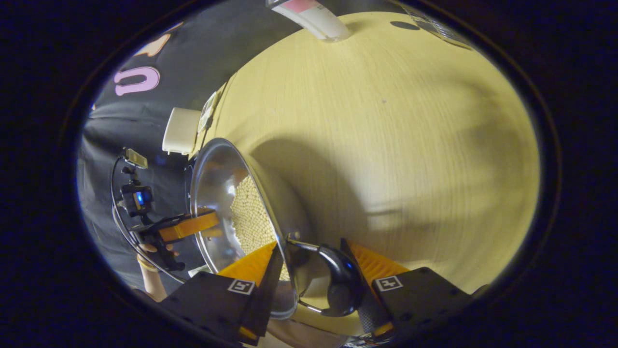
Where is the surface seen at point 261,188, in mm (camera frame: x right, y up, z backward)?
(-35, -9, -110)

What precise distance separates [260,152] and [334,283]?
218mm

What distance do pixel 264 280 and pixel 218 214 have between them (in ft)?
0.901

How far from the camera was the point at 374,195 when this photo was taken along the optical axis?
0.131m

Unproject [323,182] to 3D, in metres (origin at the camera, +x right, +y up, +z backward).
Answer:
(0.015, -0.006, -0.164)

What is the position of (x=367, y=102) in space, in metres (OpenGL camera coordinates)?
(0.060, 0.088, -0.134)

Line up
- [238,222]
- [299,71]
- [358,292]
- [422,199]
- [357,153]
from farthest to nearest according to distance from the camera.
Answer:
[238,222], [299,71], [357,153], [422,199], [358,292]

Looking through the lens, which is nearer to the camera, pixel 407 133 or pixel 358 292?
pixel 358 292

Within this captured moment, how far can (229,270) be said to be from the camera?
0.246 feet

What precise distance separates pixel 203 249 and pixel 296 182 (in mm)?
310

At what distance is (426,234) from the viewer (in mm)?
98

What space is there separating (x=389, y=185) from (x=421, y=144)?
0.170ft

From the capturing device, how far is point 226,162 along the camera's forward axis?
0.763 ft

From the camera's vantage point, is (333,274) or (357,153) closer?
(333,274)

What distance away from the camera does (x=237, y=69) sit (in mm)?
362

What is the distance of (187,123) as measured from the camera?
20.14 inches

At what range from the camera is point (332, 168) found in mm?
158

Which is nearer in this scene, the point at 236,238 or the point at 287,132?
the point at 287,132

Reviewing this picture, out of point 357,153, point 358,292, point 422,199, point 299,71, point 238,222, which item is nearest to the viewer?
point 358,292

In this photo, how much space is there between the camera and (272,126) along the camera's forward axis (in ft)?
0.717

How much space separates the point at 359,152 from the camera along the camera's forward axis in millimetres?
141

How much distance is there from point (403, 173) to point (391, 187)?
18mm

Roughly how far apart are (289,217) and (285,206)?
0.010 meters
